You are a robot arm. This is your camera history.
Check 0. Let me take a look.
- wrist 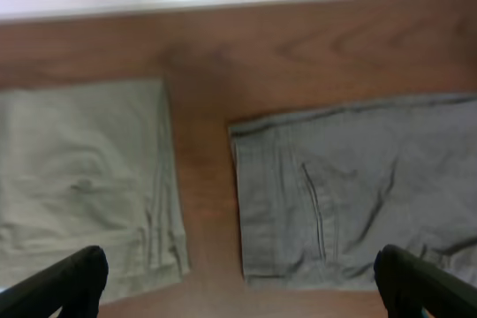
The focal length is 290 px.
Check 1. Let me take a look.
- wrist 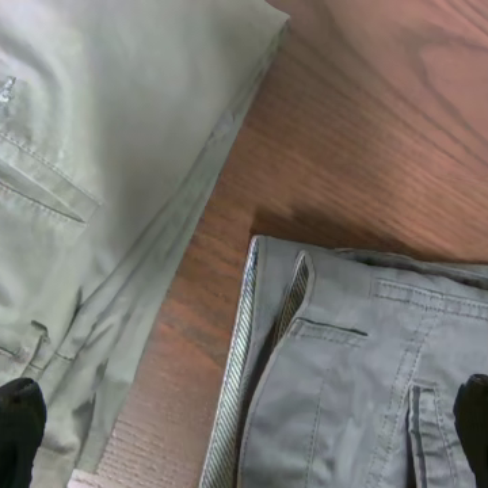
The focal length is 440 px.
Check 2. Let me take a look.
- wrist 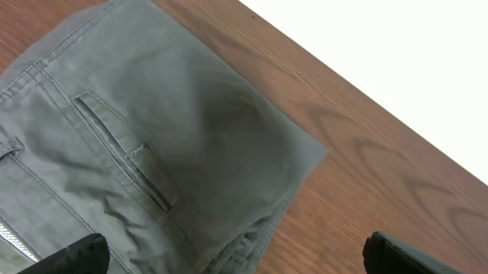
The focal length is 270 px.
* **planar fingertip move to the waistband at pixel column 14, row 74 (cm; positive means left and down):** (18.6, -3.1)
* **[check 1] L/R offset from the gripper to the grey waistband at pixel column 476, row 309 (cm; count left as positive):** -14.6
